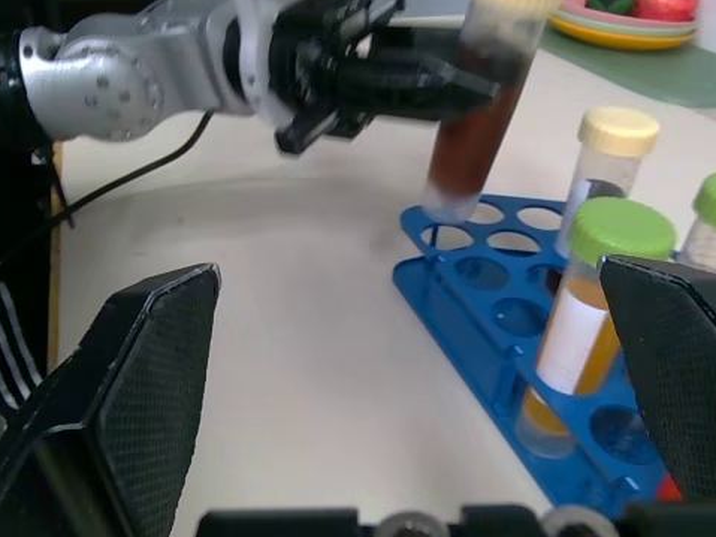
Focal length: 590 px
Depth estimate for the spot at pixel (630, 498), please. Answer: Approx. 20.1 centimetres.
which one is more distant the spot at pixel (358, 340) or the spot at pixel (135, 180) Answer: The spot at pixel (135, 180).
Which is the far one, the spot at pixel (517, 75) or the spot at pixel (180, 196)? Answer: The spot at pixel (180, 196).
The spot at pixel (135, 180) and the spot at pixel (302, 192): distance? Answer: Approx. 12.5 centimetres.
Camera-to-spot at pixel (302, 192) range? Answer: Approx. 43.1 centimetres.
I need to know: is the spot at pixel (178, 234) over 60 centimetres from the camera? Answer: Nope.
